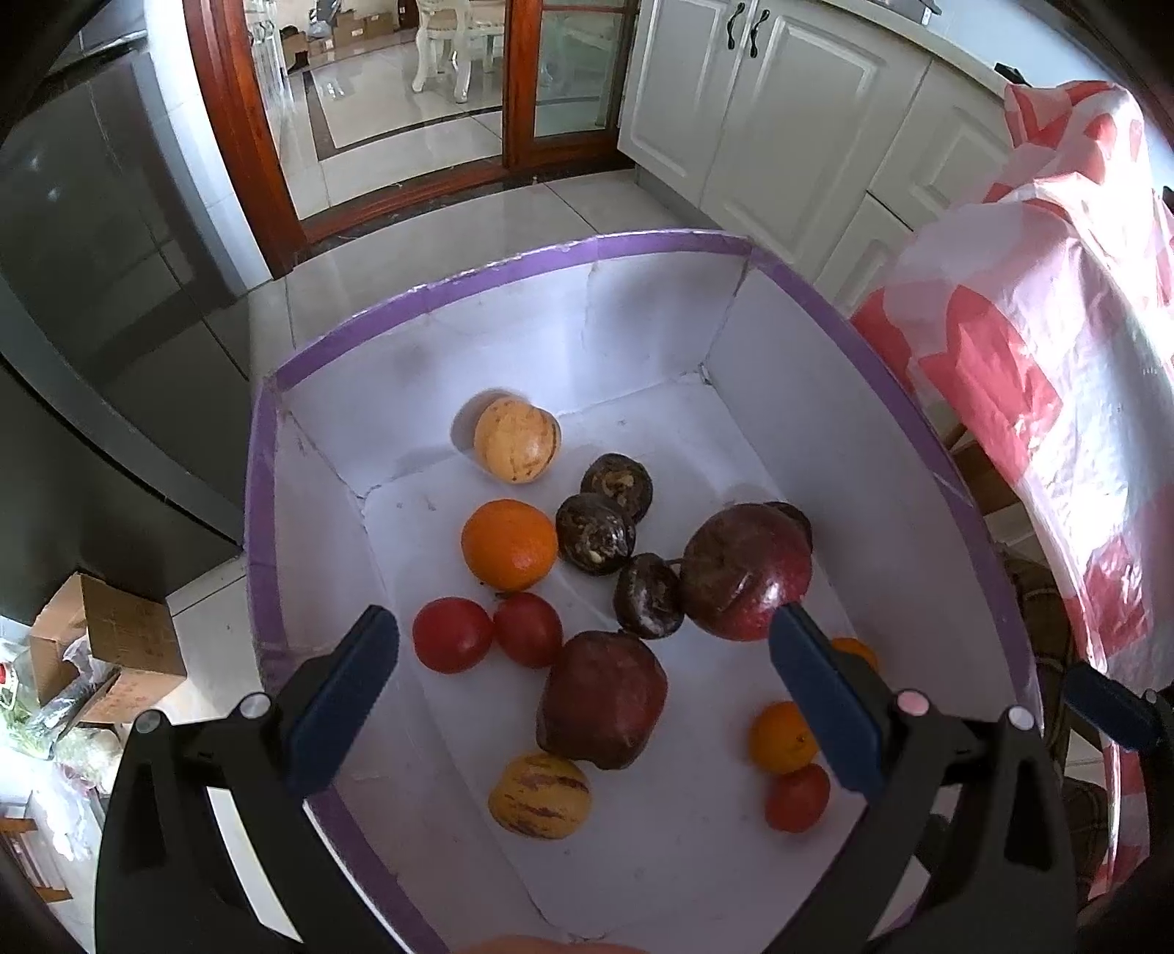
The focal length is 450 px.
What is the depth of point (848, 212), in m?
0.630
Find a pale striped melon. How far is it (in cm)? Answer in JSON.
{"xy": [516, 439], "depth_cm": 21.4}
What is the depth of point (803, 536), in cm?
18.3
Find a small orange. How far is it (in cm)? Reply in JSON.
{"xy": [781, 736], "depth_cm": 18.4}
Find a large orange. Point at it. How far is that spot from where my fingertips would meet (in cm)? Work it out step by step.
Where the fingertips would meet: at (584, 599), depth ~ 13.1 cm
Large orange: at (509, 545), depth ~ 19.6 cm
Ahead = object depth - fingertip depth = 19.6 - 13.1 = 6.5 cm
Right of the fingertips ~ -3.3 cm
Down from the fingertips ~ -0.7 cm
Distance = sqrt(ahead**2 + right**2 + down**2) = sqrt(6.5**2 + (-3.3)**2 + (-0.7)**2) = 7.3 cm
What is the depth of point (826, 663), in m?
0.078
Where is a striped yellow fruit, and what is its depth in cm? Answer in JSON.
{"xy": [540, 795], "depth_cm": 14.9}
